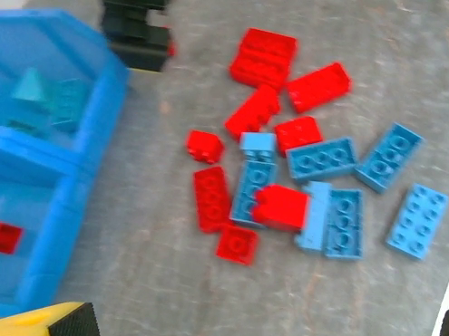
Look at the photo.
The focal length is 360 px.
### To reach the light blue lego near (410,236), does the red lego near (316,89) need to go left or right, judging by the image?
right

### Relative to the light blue lego near (410,236), tell me if the light blue brick near (326,159) is right or left in the image.
left

### Is the blue bin near (35,177) to the left or right of the red lego near (316,89) in the image?
left

### Does the red lego near (316,89) measure less than 50 mm in width? True or false?
True.

### From the light blue lego near (410,236), which vertical direction in the image leads to the light blue brick near (326,159)? Say up or down.
up

### Which way in the image, up or down, should the robot move the light blue brick near (326,159) to put it at the red lego near (316,89)?
up

### To bring the blue bin near (35,177) over to the red lego near (316,89), does the robot need to move it down or up in the image?
up

